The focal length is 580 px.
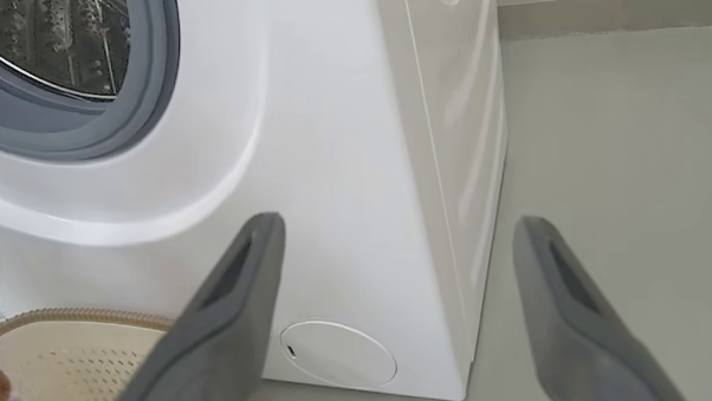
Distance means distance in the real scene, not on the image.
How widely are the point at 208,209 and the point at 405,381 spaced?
22.5 centimetres

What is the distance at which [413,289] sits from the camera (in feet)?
1.386

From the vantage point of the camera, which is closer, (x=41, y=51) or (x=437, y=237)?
(x=437, y=237)

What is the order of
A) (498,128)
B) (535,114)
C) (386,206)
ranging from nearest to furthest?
(386,206) → (498,128) → (535,114)

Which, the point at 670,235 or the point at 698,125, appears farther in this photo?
the point at 698,125

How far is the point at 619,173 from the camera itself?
0.694 meters

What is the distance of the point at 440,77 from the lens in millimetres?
402

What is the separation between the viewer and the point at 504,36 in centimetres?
96.7

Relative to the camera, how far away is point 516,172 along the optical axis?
0.744 m

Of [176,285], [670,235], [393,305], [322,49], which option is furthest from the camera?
[670,235]

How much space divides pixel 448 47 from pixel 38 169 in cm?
35.2

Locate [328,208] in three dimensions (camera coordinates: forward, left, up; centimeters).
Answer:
(39.1, 1.7, -0.5)

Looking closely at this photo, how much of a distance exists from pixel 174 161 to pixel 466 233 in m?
0.248

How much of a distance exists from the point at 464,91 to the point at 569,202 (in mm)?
280

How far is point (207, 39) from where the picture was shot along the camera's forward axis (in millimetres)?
349

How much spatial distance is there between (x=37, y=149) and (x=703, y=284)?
61.1cm

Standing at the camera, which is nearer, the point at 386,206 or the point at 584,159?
the point at 386,206

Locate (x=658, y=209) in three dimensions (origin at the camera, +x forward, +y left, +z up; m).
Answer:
(0.640, -0.341, -0.012)

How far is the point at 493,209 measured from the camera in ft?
2.145

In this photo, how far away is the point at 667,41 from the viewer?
2.887 feet

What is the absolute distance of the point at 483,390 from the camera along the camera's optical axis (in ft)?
1.787

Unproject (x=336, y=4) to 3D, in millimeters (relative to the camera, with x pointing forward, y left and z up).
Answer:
(287, 9, 100)

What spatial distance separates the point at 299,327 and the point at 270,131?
0.203 m
